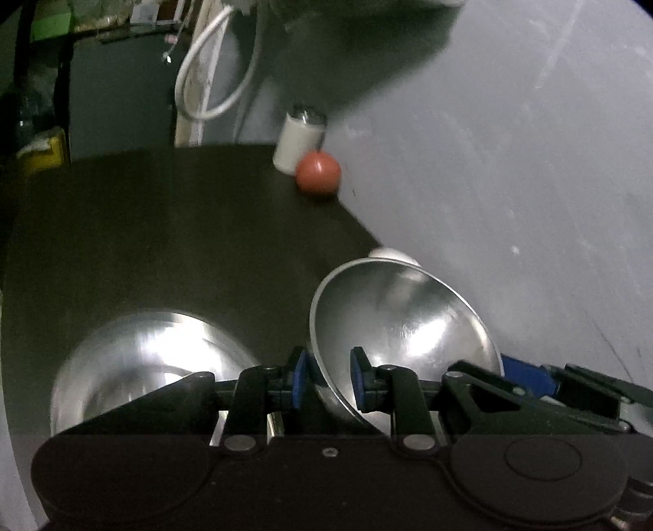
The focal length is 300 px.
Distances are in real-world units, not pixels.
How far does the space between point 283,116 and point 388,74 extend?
27.2 cm

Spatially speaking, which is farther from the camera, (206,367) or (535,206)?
(535,206)

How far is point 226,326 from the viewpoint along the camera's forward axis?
0.26 metres

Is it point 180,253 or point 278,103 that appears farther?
point 278,103

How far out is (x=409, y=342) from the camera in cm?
19.6

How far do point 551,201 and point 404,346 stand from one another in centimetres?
22.6

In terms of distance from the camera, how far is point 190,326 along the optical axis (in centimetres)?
21.5

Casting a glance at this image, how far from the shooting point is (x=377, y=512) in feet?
0.13

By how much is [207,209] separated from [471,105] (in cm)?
34.7

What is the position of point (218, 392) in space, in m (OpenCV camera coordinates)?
(-0.039, 0.039, 0.097)

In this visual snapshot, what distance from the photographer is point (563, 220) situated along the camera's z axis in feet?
0.80

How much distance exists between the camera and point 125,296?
0.24 metres

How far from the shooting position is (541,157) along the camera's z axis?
0.24 meters

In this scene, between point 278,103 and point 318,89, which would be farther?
point 278,103

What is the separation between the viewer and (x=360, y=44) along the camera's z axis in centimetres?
36.5

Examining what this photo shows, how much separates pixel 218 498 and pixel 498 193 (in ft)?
1.16

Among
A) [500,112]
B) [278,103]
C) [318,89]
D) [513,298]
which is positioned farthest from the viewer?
[278,103]

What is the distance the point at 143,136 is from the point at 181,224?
0.87 m

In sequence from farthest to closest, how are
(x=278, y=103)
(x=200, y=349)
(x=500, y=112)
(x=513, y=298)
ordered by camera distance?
(x=278, y=103)
(x=513, y=298)
(x=500, y=112)
(x=200, y=349)

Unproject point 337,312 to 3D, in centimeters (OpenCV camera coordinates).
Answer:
(0.4, 1.8, 17.7)

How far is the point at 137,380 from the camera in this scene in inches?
7.28

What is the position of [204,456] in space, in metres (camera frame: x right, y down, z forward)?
(-0.026, 0.036, 0.052)

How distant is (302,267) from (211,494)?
0.31m
